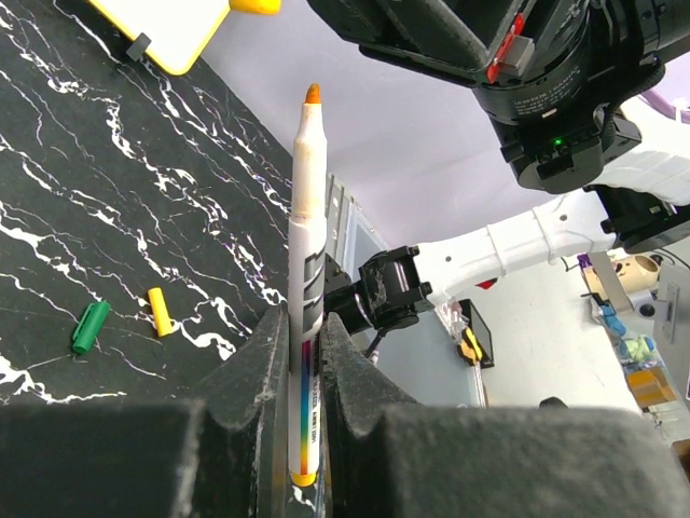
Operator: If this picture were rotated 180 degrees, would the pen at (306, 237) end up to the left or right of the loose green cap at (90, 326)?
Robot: left
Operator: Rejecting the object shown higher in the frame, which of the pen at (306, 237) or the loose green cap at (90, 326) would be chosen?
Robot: the loose green cap
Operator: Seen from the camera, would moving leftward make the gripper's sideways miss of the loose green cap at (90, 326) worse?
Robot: no
